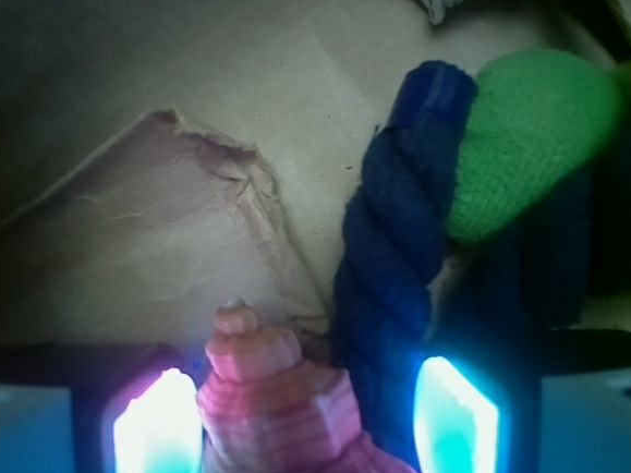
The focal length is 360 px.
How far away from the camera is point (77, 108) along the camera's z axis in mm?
71

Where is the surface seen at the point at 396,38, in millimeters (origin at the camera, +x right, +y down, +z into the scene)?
(20, -48, 86)

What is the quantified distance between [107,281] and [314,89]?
0.206ft

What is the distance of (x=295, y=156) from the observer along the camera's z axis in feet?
0.27

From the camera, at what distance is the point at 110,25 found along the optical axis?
69mm

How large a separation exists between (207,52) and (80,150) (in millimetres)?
36

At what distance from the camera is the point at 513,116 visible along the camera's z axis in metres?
0.07

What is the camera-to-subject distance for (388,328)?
7.7cm

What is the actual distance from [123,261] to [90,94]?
0.04 meters

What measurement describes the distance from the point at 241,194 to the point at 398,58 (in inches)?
1.96

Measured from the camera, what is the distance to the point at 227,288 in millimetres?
74

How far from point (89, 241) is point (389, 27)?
0.280 feet

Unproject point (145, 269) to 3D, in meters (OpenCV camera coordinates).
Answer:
(-0.036, 0.007, 0.073)

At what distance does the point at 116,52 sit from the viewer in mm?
71

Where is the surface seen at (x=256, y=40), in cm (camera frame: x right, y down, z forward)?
(-1.4, -4.6, 8.2)

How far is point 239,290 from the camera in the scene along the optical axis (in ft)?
0.24

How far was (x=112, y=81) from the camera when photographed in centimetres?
7.3
